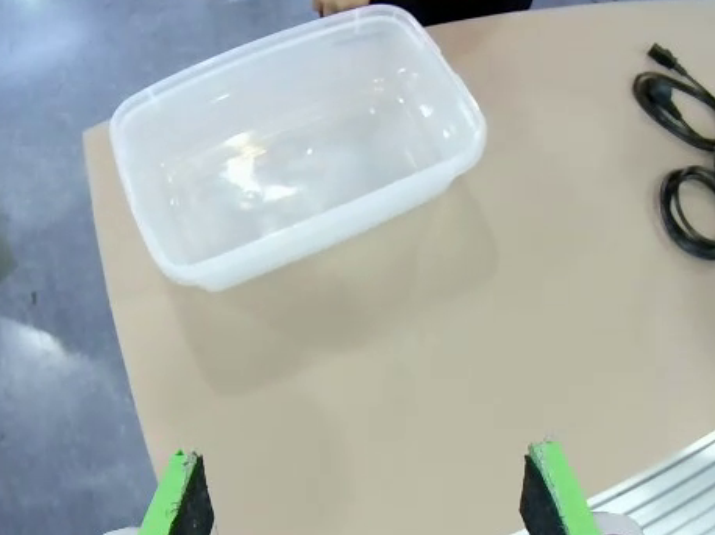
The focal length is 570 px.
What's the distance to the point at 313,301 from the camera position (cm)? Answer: 58.0 cm, roughly.
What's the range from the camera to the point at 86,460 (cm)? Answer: That's 135.7 cm.
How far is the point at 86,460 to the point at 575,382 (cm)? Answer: roughly 132.0 cm
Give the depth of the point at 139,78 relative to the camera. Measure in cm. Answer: Maybe 177.6 cm.
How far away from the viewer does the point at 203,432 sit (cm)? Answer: 53.3 cm.
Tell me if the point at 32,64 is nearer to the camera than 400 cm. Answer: Yes.
